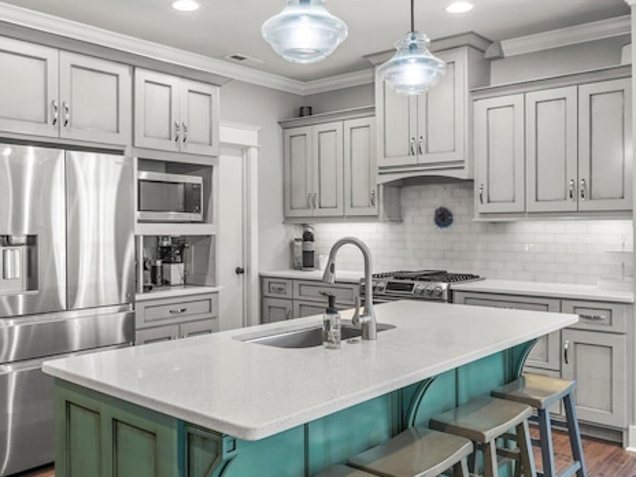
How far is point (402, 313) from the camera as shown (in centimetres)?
314

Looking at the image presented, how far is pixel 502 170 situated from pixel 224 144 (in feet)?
7.63

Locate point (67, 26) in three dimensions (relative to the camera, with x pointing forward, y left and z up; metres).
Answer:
(4.21, 1.70, 1.44)

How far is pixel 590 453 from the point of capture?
151 inches

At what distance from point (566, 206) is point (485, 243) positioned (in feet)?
2.88

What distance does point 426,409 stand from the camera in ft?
8.19

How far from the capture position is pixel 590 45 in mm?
4544

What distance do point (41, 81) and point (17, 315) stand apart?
134cm

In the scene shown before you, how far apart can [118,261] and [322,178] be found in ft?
7.70

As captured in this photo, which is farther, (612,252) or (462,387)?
(612,252)

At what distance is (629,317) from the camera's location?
3.90 m

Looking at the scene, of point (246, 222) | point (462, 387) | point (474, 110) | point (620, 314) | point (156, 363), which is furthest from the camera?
point (246, 222)

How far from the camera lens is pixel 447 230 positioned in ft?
17.4

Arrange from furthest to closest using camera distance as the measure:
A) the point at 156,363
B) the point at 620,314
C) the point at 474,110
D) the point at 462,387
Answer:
the point at 474,110, the point at 620,314, the point at 462,387, the point at 156,363

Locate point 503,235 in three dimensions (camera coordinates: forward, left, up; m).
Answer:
(4.99, -1.44, 0.03)

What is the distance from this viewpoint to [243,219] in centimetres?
566

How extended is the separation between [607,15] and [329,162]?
241 centimetres

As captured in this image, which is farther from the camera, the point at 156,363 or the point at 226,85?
the point at 226,85

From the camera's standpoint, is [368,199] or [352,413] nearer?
[352,413]

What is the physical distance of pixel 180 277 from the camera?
4.74 metres

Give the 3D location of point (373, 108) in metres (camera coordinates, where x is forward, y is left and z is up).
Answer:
(5.31, -0.46, 1.08)

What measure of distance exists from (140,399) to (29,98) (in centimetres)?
247

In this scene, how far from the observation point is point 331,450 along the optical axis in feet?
6.78
